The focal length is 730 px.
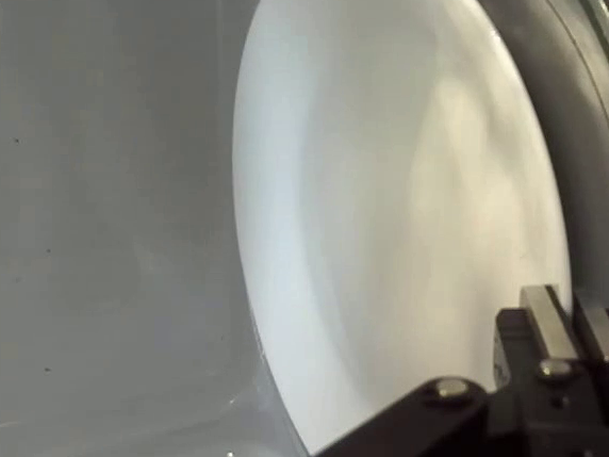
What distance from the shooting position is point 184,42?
36.3 cm

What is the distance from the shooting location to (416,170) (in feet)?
0.730

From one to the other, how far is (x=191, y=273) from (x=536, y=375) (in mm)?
292

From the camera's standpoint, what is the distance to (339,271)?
0.886 feet

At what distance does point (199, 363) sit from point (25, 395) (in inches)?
3.31

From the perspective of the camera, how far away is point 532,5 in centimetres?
18.8

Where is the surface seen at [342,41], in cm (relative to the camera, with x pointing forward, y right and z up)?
(23.7, 1.3, 6.0)

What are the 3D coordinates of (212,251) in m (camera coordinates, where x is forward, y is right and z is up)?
(0.398, -0.047, -0.013)

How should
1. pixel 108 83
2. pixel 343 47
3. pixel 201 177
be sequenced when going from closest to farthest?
pixel 343 47
pixel 108 83
pixel 201 177

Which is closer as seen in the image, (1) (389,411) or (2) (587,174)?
(1) (389,411)

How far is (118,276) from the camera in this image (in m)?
0.383

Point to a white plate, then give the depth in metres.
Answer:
(385, 163), 0.236 metres

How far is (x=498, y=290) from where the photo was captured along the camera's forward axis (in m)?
0.197

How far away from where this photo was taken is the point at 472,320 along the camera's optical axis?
21.0 centimetres

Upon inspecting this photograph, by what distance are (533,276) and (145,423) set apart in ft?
0.902

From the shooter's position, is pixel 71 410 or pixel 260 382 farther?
pixel 260 382

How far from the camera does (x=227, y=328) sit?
1.343ft

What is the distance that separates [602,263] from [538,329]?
0.046 m
